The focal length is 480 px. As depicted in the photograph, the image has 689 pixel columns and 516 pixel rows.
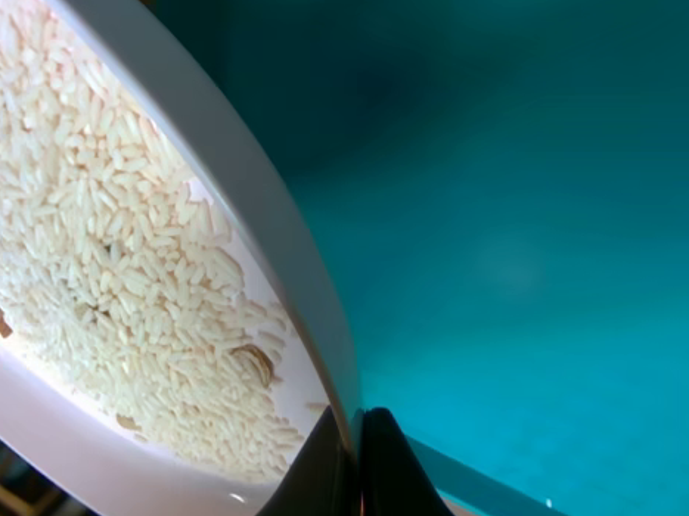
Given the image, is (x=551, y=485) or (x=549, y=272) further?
(x=551, y=485)

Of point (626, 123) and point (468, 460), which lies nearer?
point (626, 123)

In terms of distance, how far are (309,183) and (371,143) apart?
3.4 centimetres

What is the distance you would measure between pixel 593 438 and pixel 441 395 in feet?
0.223

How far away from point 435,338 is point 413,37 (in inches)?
4.86

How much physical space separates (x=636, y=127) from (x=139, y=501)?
19.6cm

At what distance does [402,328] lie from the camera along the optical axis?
0.217m

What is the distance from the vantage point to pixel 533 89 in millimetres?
141

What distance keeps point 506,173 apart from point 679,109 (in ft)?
0.164

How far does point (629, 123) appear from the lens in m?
0.134

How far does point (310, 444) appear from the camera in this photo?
2.97 inches

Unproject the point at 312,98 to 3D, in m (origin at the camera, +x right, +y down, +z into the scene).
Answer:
(-0.012, -0.058, 0.175)

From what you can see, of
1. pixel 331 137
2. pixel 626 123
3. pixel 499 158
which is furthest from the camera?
pixel 331 137

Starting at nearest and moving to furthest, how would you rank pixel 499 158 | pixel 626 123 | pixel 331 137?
pixel 626 123 < pixel 499 158 < pixel 331 137

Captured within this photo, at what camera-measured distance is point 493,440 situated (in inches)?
9.14

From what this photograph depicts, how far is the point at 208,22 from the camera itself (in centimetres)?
17.7

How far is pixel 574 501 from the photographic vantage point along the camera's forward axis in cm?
23.1

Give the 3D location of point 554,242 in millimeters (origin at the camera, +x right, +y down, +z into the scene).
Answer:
(72, -5, 163)

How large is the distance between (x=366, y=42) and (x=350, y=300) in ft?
0.367

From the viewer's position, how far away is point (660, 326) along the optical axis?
162 mm

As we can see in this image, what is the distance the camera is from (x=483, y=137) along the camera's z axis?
0.155 metres

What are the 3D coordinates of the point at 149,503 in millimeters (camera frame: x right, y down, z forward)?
(-65, 82, 161)

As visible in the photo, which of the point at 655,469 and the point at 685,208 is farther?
the point at 655,469
